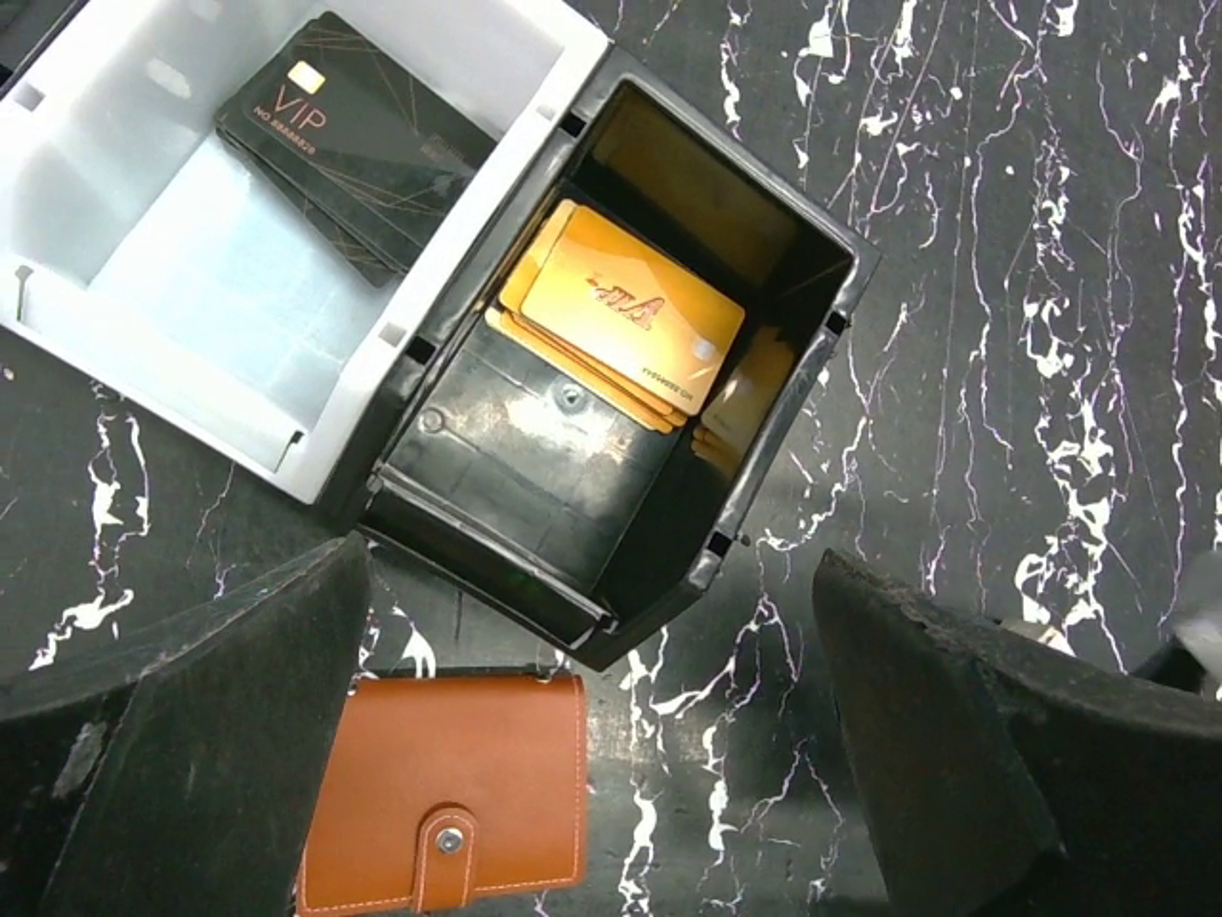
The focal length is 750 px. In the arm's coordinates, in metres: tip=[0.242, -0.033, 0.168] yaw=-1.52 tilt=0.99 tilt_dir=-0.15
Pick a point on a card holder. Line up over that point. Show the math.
Card holder: at (451, 801)
Spot straight below the gripper: (498, 546)
Offset right in the image ≈ -0.012 m
Offset up in the image ≈ -0.094 m
Image right, in the arm's axes = (cos(yaw), sin(yaw)) = (cos(-1.52), sin(-1.52)) = (0.051, -0.999)
Image up, in the arm's axes = (-sin(yaw), cos(yaw)) = (0.999, 0.051)
Move = offset right · image right + offset up · image up = -0.012 · (0.051, -0.999) + (-0.094) · (0.999, 0.051) = (-0.095, 0.007) m
New position = tip + move = (0.242, -0.033) + (-0.095, 0.007) = (0.147, -0.026) m
Distance to move = √((-0.095)² + 0.007²) = 0.095 m
Lined up before the move (within 0.02 m)? 0.095 ≥ 0.02, so no
